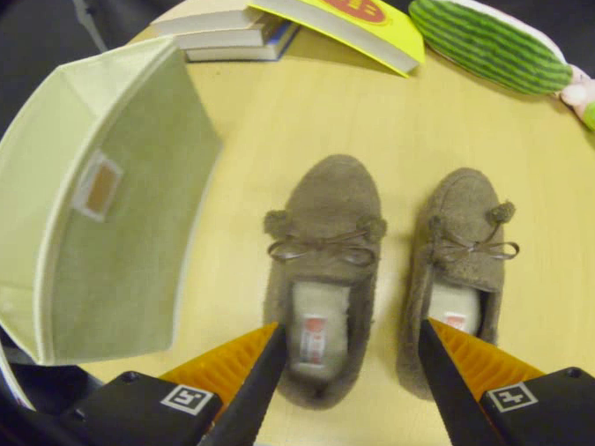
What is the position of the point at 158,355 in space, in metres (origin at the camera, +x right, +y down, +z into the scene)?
(-0.160, 0.163, 0.248)

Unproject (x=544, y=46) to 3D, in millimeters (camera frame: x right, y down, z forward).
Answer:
(353, -312, 211)

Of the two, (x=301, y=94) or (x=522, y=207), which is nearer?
(x=522, y=207)

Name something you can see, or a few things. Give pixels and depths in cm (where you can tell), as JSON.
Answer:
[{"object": "books", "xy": [307, 14], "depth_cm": 27.4}, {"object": "table", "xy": [571, 262], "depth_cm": 23.4}, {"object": "storage box", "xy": [86, 209]}]

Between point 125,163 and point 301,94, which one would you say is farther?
point 301,94

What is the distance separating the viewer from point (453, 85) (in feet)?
1.164

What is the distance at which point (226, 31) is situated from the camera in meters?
0.306

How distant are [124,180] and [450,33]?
48.8 cm

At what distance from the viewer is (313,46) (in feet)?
1.308

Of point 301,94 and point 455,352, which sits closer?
point 455,352

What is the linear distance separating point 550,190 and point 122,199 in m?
0.484

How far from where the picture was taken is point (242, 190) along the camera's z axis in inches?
11.86

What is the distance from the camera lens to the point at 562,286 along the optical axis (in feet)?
0.736

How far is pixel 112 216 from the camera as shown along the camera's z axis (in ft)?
0.530

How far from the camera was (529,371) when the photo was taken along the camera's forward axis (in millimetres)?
66

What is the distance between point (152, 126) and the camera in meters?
0.181

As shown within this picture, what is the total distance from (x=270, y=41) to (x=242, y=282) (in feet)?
1.246

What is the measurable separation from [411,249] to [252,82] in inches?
13.29
